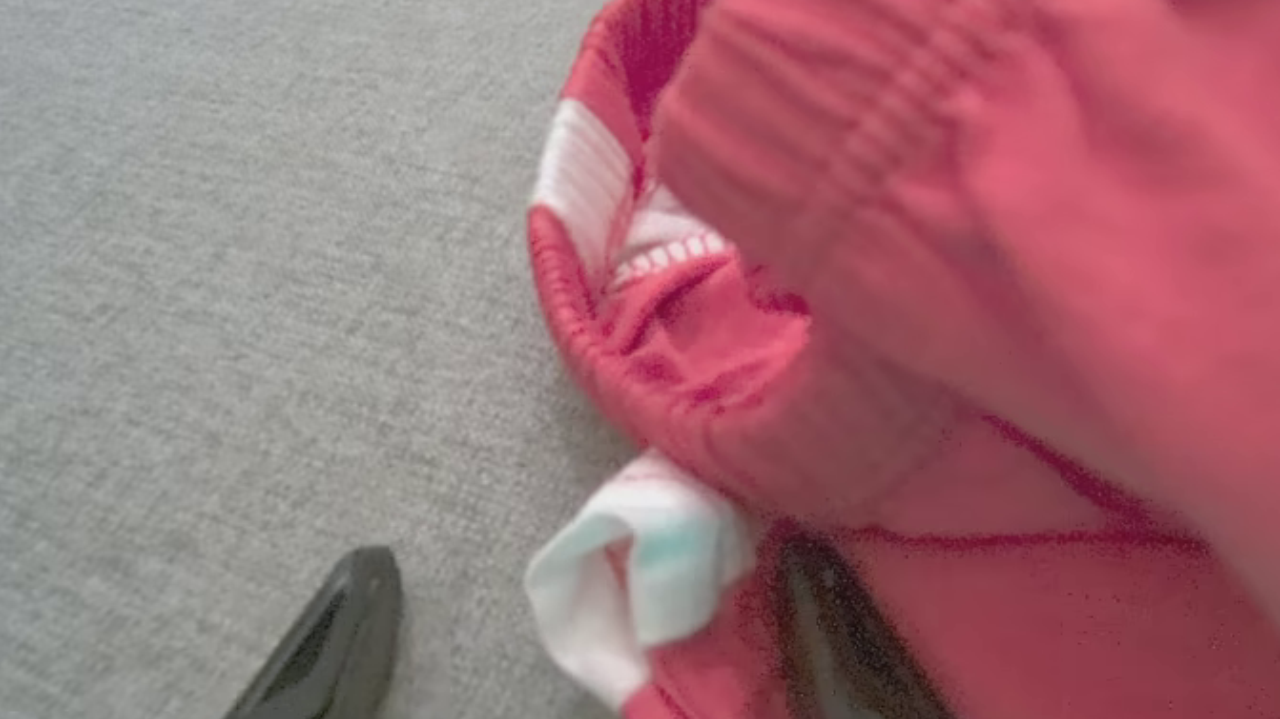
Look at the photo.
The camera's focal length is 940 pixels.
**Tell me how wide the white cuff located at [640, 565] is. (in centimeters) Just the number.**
2.2

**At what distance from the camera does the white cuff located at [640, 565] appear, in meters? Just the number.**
0.088

